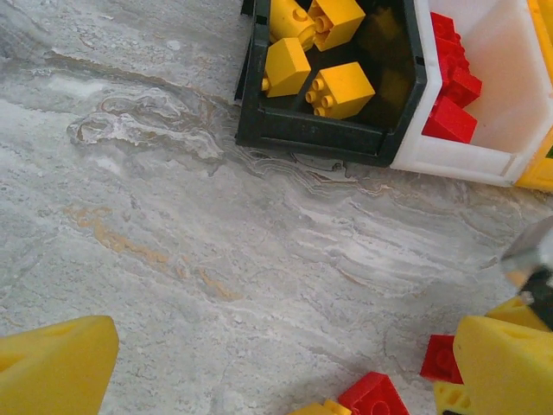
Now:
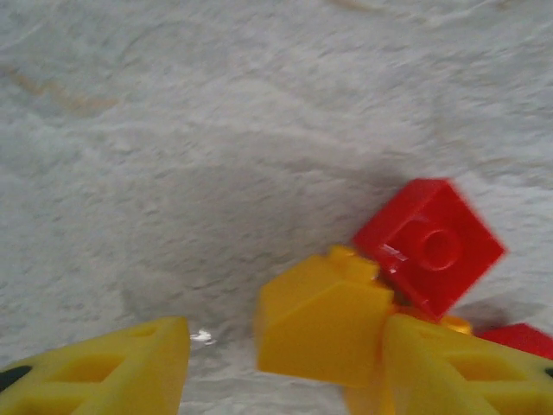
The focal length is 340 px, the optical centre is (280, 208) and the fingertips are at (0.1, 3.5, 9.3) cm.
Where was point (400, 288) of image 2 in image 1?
out of view
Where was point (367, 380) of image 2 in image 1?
out of view
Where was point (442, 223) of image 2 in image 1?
[382, 397]
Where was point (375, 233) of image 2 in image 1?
[349, 398]
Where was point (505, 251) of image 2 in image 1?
out of view
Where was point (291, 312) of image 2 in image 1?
out of view
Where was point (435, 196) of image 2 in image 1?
[380, 382]
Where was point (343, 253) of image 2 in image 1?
[333, 403]
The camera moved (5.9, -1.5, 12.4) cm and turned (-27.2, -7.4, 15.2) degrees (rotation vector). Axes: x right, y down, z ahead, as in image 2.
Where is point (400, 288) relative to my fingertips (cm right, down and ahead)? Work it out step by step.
In image 1: out of view, so can't triangulate
Depth: about 10.4 cm
Right of the camera = (x - centre x) * depth / focal length = (400 - 280) * 10.4 / 340 = 3.7 cm
Down from the camera = (y - centre y) * depth / focal length = (288 - 208) * 10.4 / 340 = 2.4 cm
Offset = (right, down, depth) - fingertips = (3.7, 2.4, 10.4) - (0.1, 3.5, 9.3) = (3.6, -1.1, 1.1) cm
Would the fingertips close on that exact spot? maybe
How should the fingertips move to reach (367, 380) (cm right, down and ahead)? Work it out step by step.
In image 1: out of view, so can't triangulate
Depth: about 9.7 cm
Right of the camera = (x - centre x) * depth / focal length = (367 - 280) * 9.7 / 340 = 2.5 cm
Down from the camera = (y - centre y) * depth / focal length = (380 - 208) * 9.7 / 340 = 4.9 cm
Offset = (right, down, depth) - fingertips = (2.5, 4.9, 9.7) - (0.1, 3.5, 9.3) = (2.4, 1.4, 0.4) cm
Would the fingertips close on that exact spot? maybe
